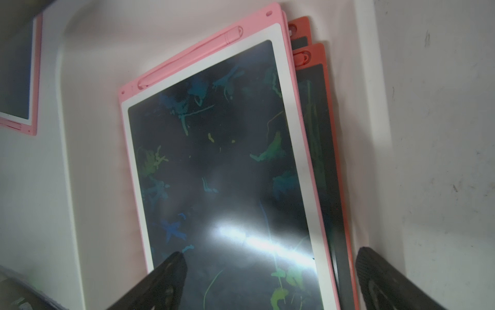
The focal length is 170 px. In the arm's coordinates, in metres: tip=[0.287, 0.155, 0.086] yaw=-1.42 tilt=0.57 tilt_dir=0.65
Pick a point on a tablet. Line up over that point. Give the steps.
Tablet: pixel (227, 202)
Spot straight below the gripper: (269, 226)
Error right in the image ≈ -0.035 m
Error up in the image ≈ 0.015 m
Image right, in the arm's axes = (cos(yaw), sin(yaw)) = (cos(-1.42), sin(-1.42)) = (0.150, -0.989)
Image up, in the arm's axes = (-sin(yaw), cos(yaw)) = (0.989, 0.150)
Move = error right × image right + error up × image up = -0.035 × (0.150, -0.989) + 0.015 × (0.989, 0.150) = (0.010, 0.037) m
New position = tip + move = (0.287, 0.155) + (0.010, 0.037) = (0.297, 0.192) m
Length of the move = √(0.010² + 0.037²) = 0.038 m
Lined up to begin with (within 0.02 m)? 0.038 ≥ 0.02, so no
